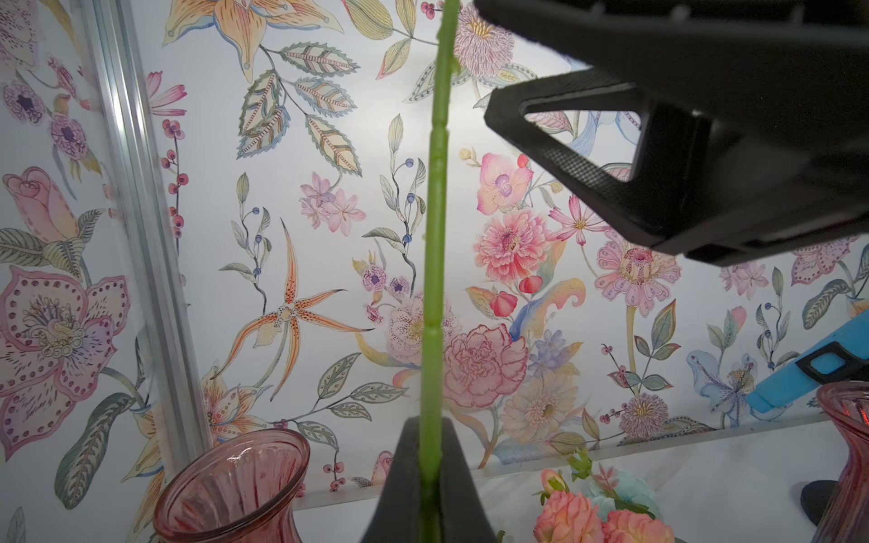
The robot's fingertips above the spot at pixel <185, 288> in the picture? No.
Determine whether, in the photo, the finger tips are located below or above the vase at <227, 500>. The finger tips appear above the vase at <227, 500> in the photo.
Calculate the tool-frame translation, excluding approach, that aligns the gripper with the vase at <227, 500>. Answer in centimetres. Go 16.2 centimetres left and 17.9 centimetres down.
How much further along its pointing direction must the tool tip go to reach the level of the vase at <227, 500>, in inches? Around 3.0 inches to go.
